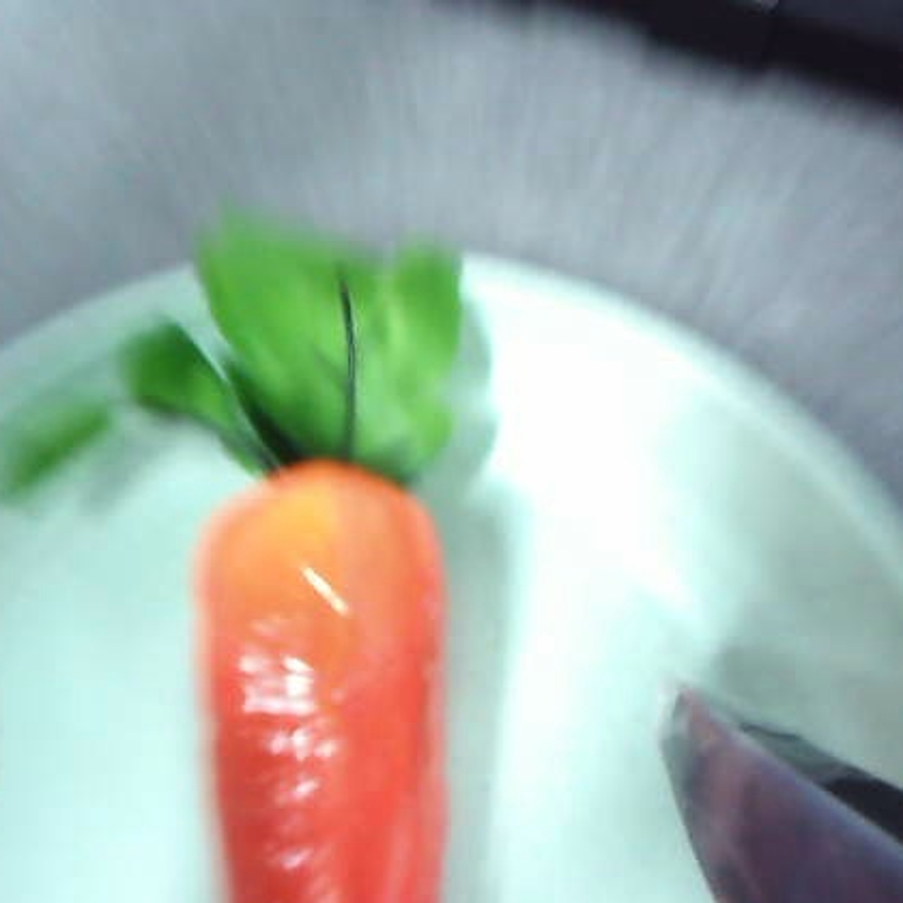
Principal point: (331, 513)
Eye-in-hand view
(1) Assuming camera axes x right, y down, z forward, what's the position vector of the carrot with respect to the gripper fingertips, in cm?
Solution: (-0.1, -0.1, 0.1)
